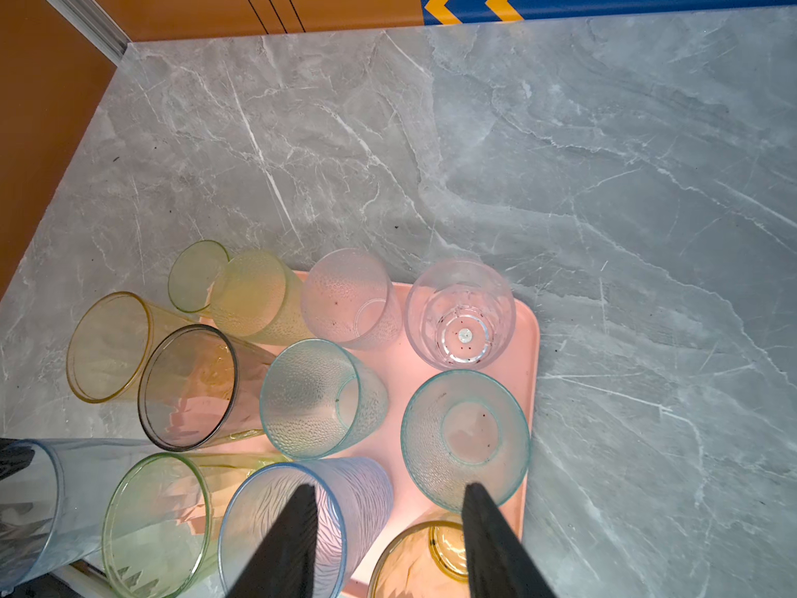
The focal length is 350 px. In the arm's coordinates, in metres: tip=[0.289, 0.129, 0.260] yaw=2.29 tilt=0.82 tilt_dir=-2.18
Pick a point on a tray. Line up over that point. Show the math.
Tray: at (394, 362)
Going straight down, the gripper lands at: (452, 463)
Offset right in the image ~ -0.067 m
Offset up in the image ~ 0.080 m
Image right, in the arm's axes = (cos(yaw), sin(yaw)) = (cos(2.29), sin(2.29)) = (-0.659, 0.752)
Image up, in the arm's axes = (-sin(yaw), cos(yaw)) = (-0.752, -0.659)
Move = offset right * image right + offset up * image up = -0.067 * (-0.659, 0.752) + 0.080 * (-0.752, -0.659) = (-0.016, -0.103) m
Target = tip + move = (0.289, 0.129) + (-0.016, -0.103) = (0.273, 0.026) m
Length of the move = sqrt((-0.016)**2 + (-0.103)**2) = 0.104 m
Lined up to begin with (within 0.02 m)? 0.104 >= 0.02, so no
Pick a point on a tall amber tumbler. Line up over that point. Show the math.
Tall amber tumbler: at (124, 326)
Going straight down, the gripper lands at: (452, 463)
Offset right in the image ~ -0.260 m
Offset up in the image ~ 0.091 m
Image right, in the arm's axes = (cos(yaw), sin(yaw)) = (cos(2.29), sin(2.29)) = (-0.659, 0.752)
Image up, in the arm's axes = (-sin(yaw), cos(yaw)) = (-0.752, -0.659)
Move = offset right * image right + offset up * image up = -0.260 * (-0.659, 0.752) + 0.091 * (-0.752, -0.659) = (0.103, -0.255) m
Target = tip + move = (0.289, 0.129) + (0.103, -0.255) = (0.392, -0.126) m
Length of the move = sqrt(0.103**2 + (-0.255)**2) = 0.275 m
Lined up to begin with (within 0.02 m)? 0.275 >= 0.02, so no
